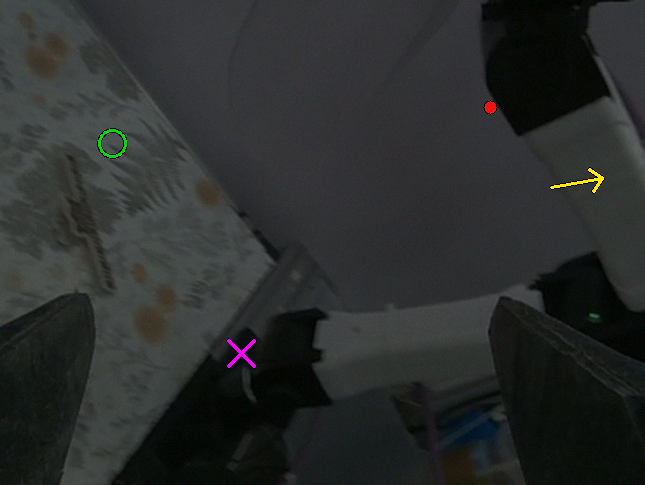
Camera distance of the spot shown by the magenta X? About 75 cm.
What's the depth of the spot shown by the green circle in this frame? About 74 cm.
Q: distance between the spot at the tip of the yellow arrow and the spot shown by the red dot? About 36 cm.
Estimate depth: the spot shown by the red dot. About 77 cm.
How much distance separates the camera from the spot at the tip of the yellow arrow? About 44 cm.
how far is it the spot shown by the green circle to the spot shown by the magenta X About 27 cm.
